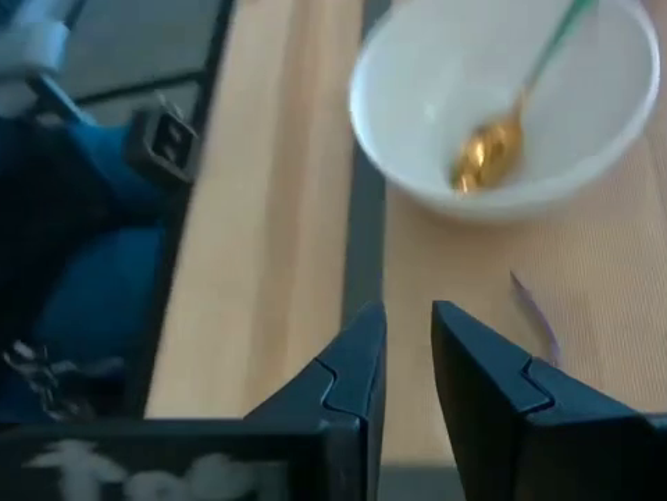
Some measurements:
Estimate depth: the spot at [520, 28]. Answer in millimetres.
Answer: about 254 millimetres
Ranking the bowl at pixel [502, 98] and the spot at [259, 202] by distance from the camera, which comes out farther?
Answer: the spot at [259, 202]
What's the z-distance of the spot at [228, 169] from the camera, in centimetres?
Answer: about 36.3 centimetres
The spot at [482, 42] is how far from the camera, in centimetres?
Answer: about 26.8 centimetres
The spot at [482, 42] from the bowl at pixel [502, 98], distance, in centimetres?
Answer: about 3.6 centimetres
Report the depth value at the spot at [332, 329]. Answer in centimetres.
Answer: about 27.7 centimetres
